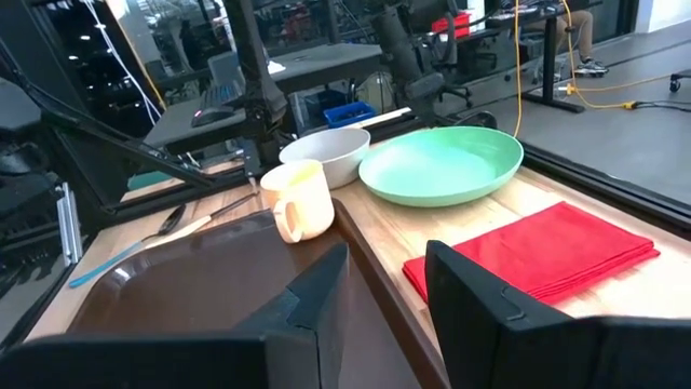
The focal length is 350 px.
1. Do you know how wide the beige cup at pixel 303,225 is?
8.0 cm
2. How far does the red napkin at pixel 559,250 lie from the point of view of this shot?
36.0 cm
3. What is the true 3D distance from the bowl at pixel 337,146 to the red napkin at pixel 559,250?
44.5 cm
